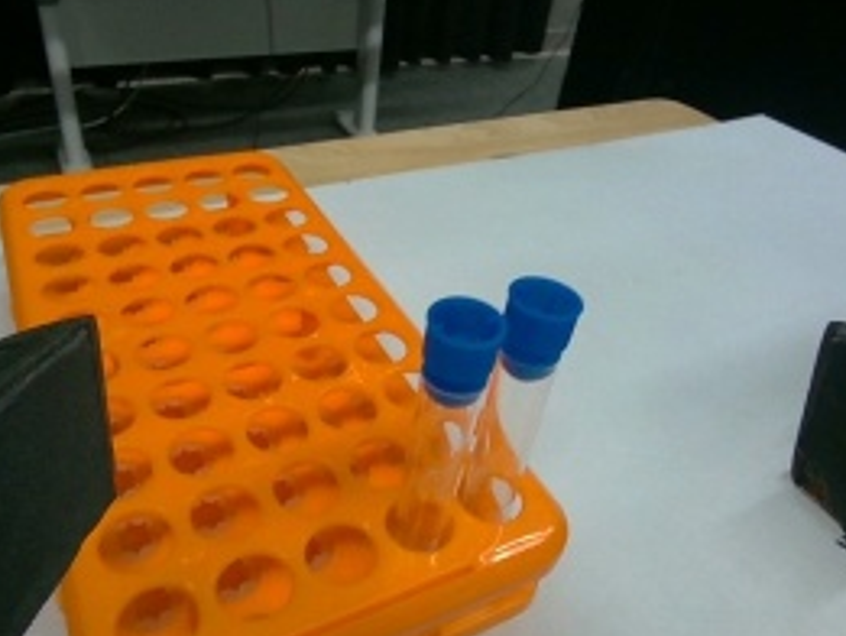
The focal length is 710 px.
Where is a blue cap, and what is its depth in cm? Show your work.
Pixel: (546, 303)
Endpoints: (538, 379), (546, 279)
Size in the image = √((546 - 538)² + (379 - 279)²) = 100 px
True size ≈ 2.2 cm
Distance = focal length × true size / size in the image = 710 × 2.2 / 100 = 15.6 cm
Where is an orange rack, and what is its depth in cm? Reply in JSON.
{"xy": [251, 598], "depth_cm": 16.7}
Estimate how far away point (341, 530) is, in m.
0.18
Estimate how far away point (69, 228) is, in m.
0.29
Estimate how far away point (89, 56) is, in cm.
155.0
